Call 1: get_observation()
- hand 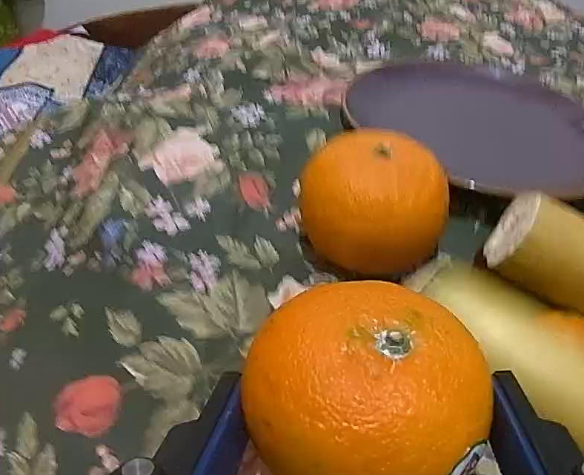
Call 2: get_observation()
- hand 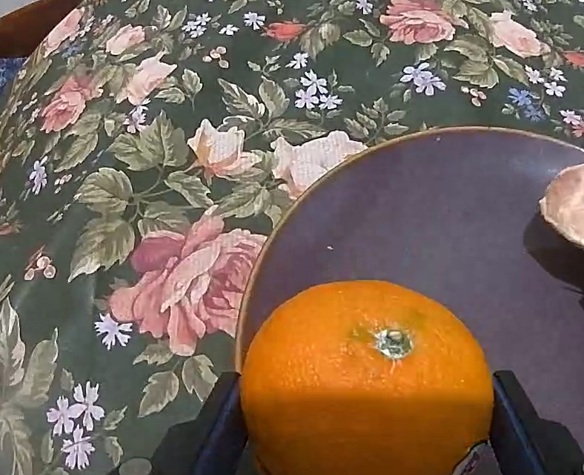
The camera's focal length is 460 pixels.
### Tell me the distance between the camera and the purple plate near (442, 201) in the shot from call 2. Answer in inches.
6.7in

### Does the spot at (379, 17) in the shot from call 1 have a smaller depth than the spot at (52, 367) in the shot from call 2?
No

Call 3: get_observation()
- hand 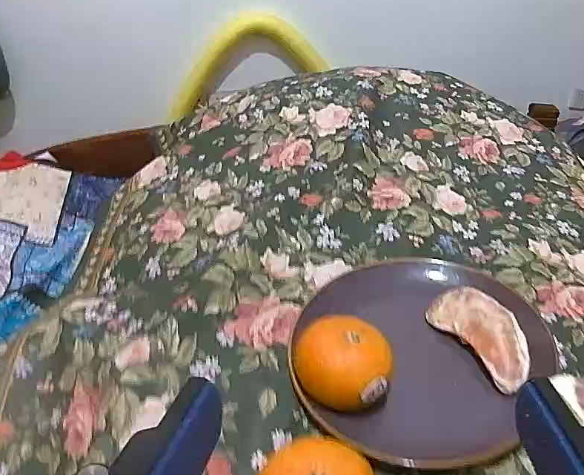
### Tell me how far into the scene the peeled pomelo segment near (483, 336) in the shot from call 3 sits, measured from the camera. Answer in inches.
11.9in

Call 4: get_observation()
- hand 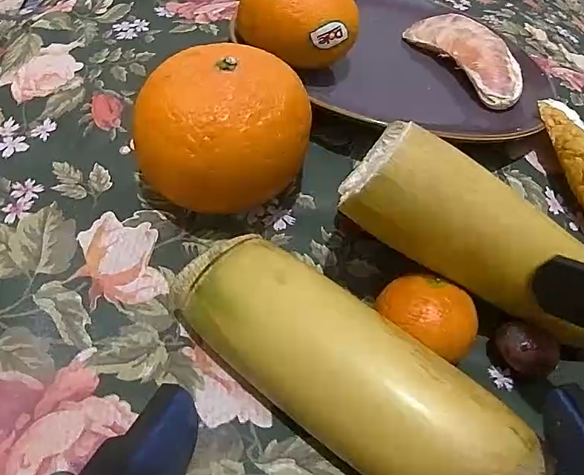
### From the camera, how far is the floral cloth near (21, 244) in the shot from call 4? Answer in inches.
5.3in

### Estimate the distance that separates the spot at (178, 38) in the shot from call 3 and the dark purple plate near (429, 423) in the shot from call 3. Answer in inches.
54.0in

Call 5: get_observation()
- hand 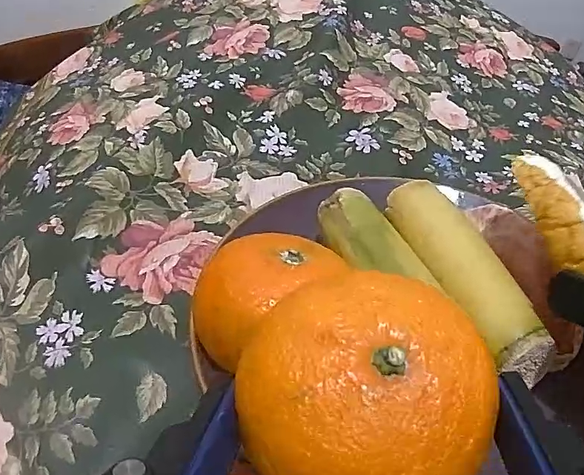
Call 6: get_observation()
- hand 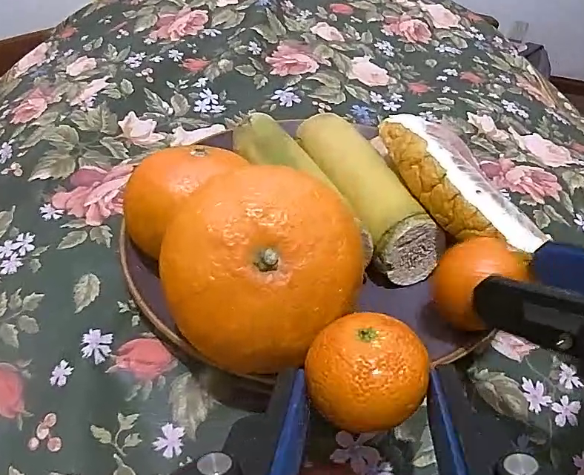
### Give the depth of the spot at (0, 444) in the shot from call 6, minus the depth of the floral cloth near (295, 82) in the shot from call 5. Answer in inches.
-8.3in

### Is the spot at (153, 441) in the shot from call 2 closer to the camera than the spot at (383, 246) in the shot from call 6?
Yes

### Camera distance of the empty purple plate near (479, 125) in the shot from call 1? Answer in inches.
11.6in

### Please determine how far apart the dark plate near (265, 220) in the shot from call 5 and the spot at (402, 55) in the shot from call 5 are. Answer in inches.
10.0in

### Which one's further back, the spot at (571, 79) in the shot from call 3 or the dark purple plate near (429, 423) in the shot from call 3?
The spot at (571, 79) in the shot from call 3

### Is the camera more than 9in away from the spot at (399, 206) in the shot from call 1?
No

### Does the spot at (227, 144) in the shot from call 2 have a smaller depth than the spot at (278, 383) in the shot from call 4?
No

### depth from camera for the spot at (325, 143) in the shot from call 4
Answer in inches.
8.0in

